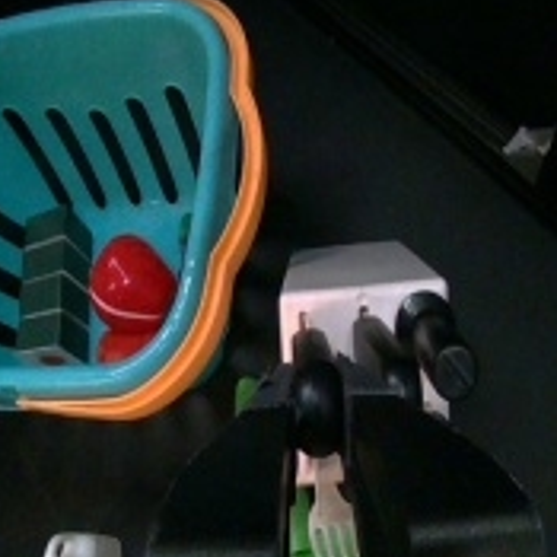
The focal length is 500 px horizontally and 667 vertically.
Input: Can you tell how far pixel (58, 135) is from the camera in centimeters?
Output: 37.8 centimeters
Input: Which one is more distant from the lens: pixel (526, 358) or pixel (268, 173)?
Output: Pixel (268, 173)
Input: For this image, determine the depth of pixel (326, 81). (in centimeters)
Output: 42.0 centimeters
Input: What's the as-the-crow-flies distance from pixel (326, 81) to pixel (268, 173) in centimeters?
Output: 7.7 centimeters
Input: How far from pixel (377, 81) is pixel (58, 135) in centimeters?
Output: 24.6 centimeters
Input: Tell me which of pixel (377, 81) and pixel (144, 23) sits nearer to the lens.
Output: Pixel (144, 23)
